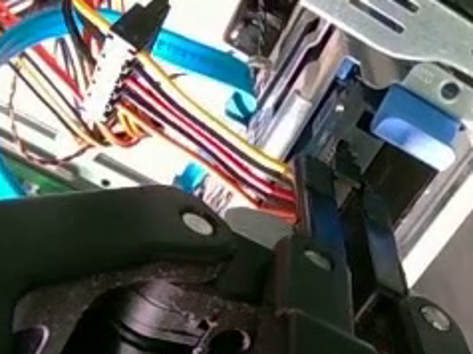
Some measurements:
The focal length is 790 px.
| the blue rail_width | 0.4 inches. |
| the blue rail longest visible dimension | 0.6 inches. |
